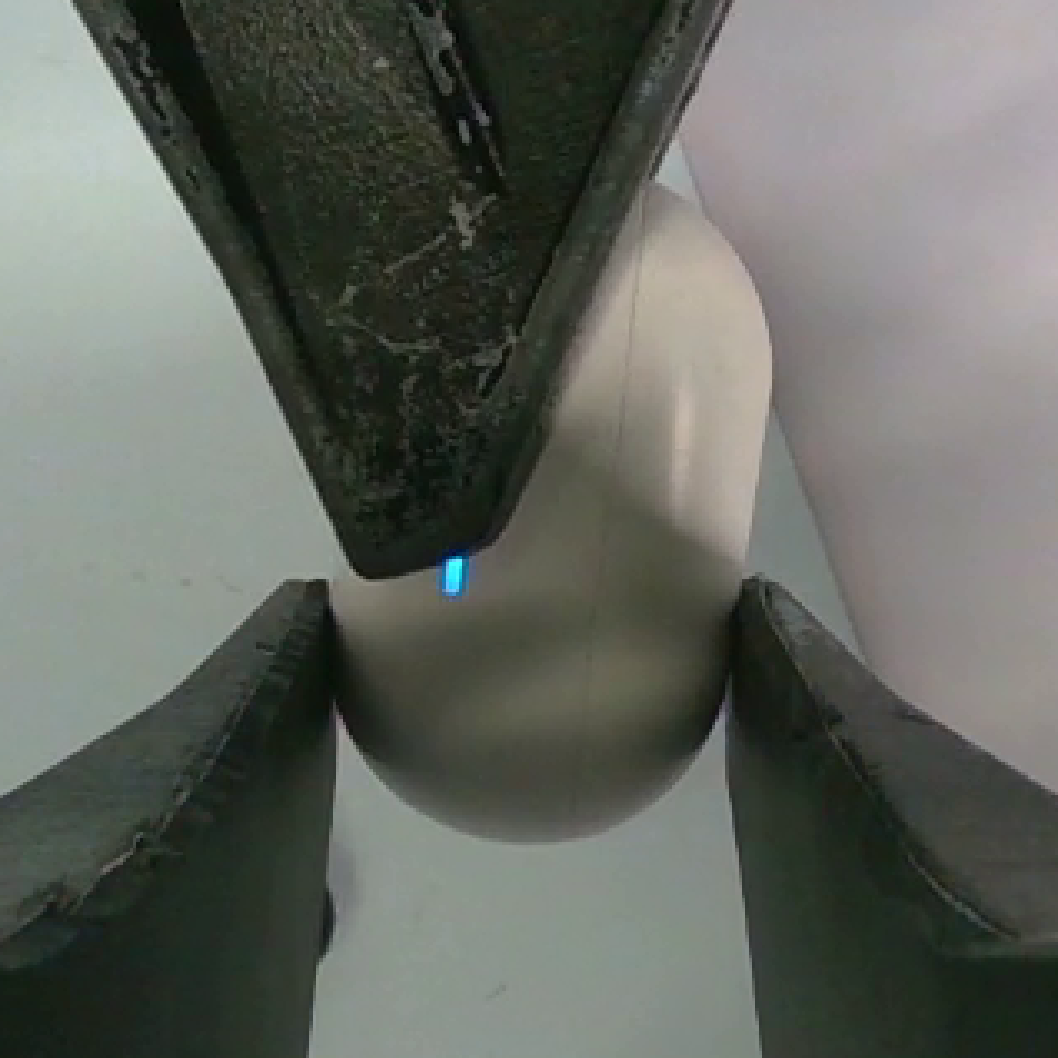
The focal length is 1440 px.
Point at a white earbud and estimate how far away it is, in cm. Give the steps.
Location: (533, 657)
Edges: (411, 799), (771, 346)
Apparent size = sqrt((771 - 411)^2 + (799 - 346)^2) = 579 px
True size ≈ 5.5 cm
Depth = focal length * true size / apparent size = 1440 * 5.5 / 579 = 13.7 cm
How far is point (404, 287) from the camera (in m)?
0.12
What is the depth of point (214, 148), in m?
0.11
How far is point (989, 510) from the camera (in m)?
0.58
